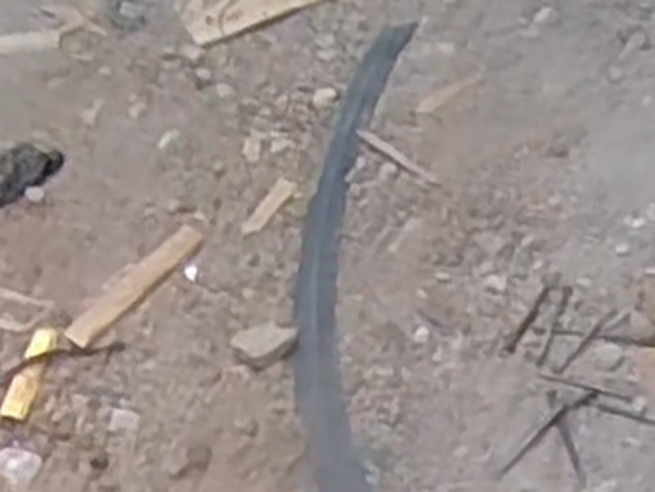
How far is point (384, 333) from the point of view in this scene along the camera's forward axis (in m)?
0.677

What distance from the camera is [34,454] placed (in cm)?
66.3

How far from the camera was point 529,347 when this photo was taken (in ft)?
2.147

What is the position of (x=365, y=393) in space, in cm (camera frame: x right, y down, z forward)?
(1.9, 7.4, 65.1)

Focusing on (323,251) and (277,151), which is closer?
(323,251)

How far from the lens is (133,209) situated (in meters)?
0.772

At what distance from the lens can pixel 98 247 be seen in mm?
757

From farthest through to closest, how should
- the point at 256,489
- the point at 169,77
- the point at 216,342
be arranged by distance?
the point at 169,77
the point at 216,342
the point at 256,489

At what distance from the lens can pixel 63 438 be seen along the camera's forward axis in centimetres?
66.5

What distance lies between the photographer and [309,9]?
35.42 inches

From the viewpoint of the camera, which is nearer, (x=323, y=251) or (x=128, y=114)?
(x=323, y=251)

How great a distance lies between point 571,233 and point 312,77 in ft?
0.738

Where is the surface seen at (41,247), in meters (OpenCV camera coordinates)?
(-0.165, 0.000, 0.768)

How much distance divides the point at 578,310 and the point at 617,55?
0.731ft

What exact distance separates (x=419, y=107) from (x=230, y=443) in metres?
0.264

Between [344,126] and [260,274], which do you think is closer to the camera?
[260,274]

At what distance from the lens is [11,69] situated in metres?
0.885

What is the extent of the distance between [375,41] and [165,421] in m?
0.319

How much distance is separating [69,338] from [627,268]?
304mm

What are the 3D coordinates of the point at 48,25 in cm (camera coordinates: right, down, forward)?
(-19.7, -15.7, 92.3)

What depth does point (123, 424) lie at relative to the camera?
66.7 cm

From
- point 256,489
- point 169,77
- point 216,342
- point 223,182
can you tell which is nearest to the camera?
point 256,489

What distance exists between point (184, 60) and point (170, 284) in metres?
0.215
